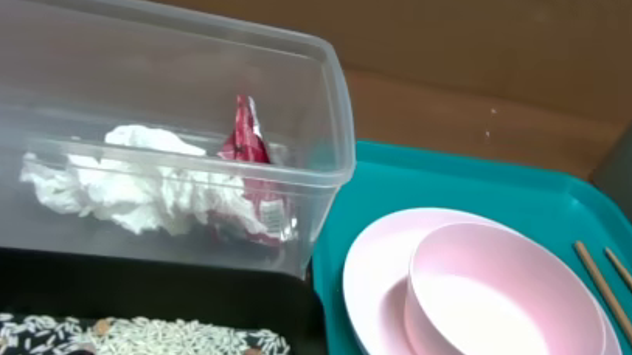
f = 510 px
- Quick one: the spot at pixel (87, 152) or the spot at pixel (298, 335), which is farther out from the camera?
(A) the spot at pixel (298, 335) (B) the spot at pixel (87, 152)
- A
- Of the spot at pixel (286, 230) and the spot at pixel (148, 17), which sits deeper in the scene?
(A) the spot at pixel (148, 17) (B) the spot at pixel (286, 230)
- A
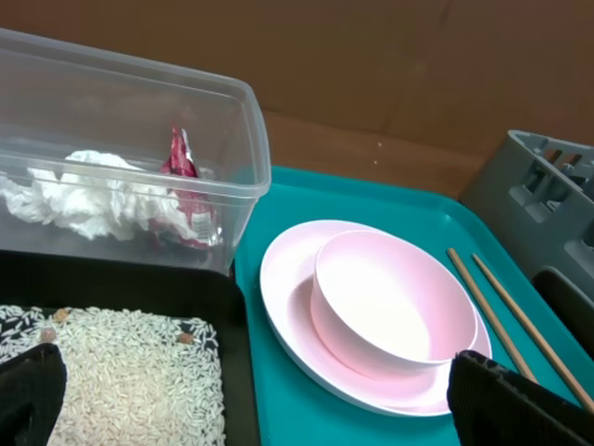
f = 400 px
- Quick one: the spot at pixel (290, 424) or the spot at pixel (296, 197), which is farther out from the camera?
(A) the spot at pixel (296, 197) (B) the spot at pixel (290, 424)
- A
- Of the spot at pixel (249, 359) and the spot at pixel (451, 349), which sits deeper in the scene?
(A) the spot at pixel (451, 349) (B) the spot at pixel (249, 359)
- A
